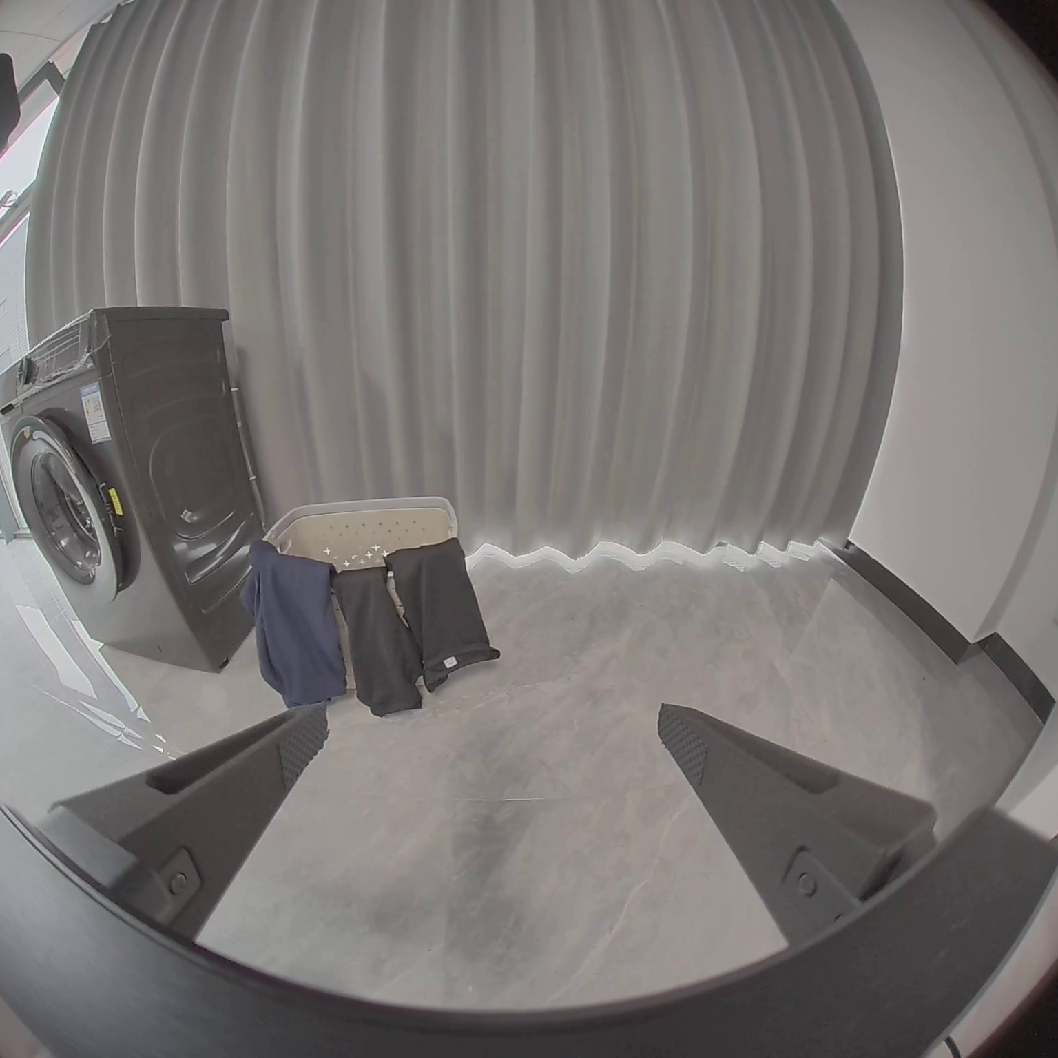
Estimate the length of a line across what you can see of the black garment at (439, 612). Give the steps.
Physical size ≈ 12.5 cm
Edge pixels: (408, 622), (476, 601)
Apparent size = sqrt((476 - 408)^2 + (622 - 601)^2) = 71 px
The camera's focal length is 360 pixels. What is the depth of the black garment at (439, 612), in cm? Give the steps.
Distance = focal length * physical size / apparent size = 360 * 12.5 / 71 = 63.4 cm
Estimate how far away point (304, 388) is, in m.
0.937
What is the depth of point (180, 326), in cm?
57.1
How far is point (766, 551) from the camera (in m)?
1.215
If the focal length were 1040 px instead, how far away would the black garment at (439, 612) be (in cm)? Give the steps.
Distance = focal length * physical size / apparent size = 1040 * 12.5 / 71 = 183.1 cm
